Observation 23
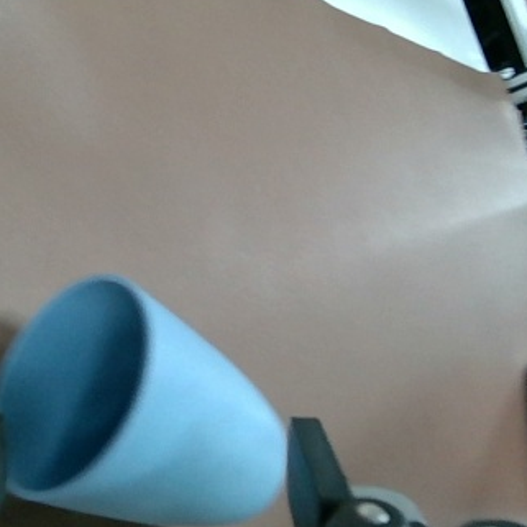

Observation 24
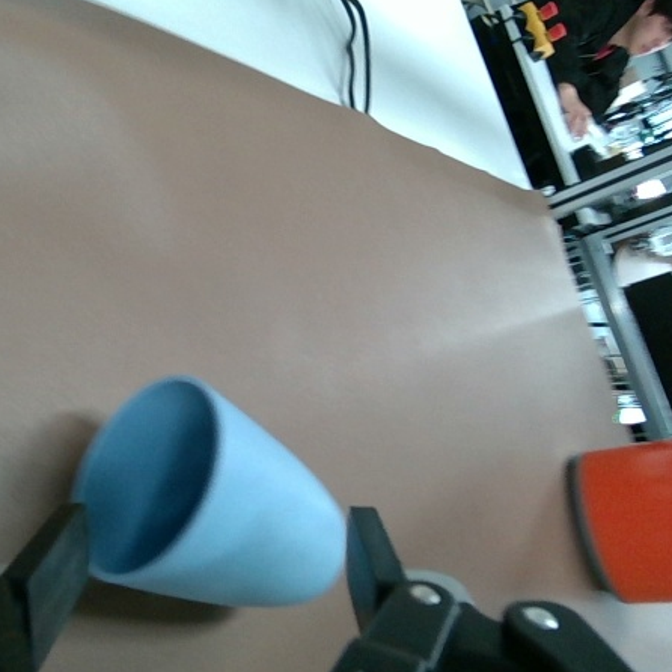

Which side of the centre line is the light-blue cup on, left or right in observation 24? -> left
